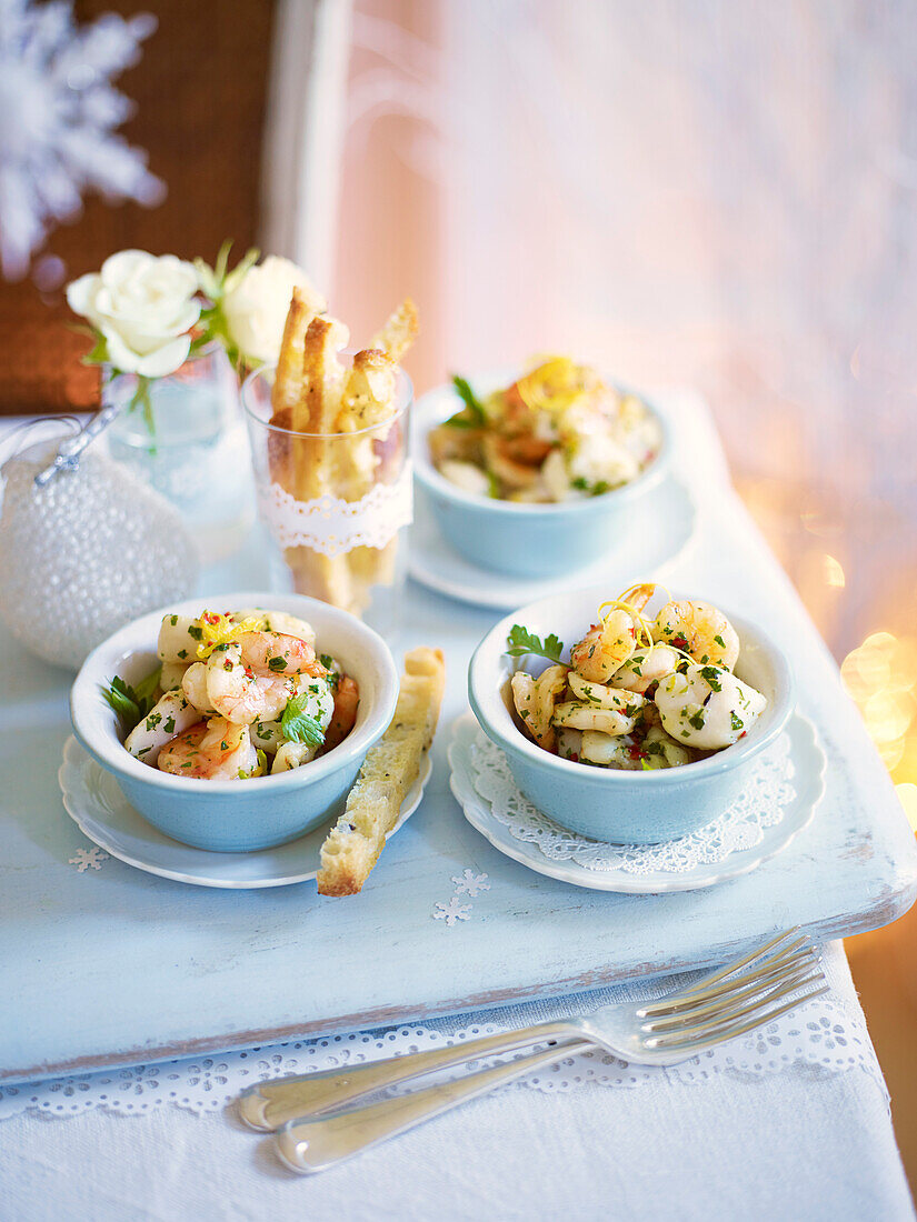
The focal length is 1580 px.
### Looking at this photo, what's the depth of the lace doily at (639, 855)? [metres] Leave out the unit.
0.534

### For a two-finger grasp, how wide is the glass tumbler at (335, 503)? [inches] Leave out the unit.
2.3

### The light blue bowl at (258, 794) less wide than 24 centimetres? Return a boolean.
True

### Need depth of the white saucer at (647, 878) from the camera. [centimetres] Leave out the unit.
52.5

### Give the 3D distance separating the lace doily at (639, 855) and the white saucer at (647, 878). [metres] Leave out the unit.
0.011

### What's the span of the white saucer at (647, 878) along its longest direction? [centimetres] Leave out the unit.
11.7

